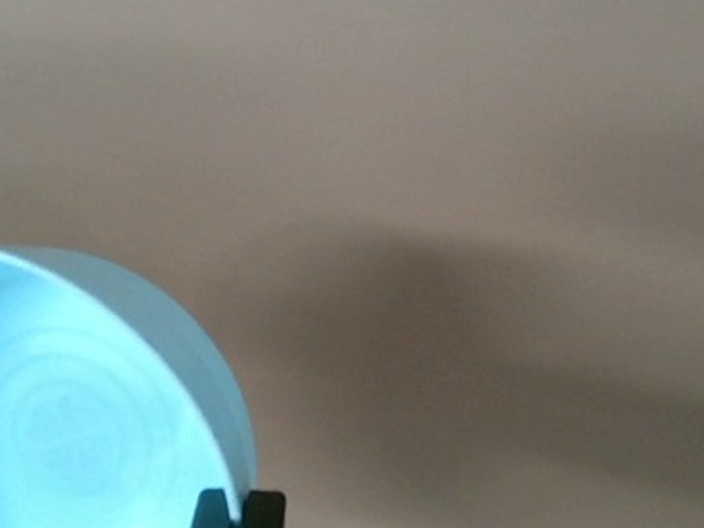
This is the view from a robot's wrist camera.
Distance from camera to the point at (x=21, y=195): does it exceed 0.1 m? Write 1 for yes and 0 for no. 1
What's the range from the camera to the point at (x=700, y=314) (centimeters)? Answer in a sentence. From the viewpoint of this photo, the point at (x=700, y=314) is 26.2 cm away.
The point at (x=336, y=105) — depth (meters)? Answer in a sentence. The distance between the lens and the point at (x=336, y=105) is 0.276 m.
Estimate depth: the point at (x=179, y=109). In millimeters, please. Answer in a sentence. The distance between the lens and the point at (x=179, y=109) is 295 mm.
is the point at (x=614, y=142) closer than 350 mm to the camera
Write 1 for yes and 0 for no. 1
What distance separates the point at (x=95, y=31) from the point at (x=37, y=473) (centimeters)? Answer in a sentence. The point at (x=37, y=473) lies at a distance from the point at (x=95, y=31) of about 17.2 cm.
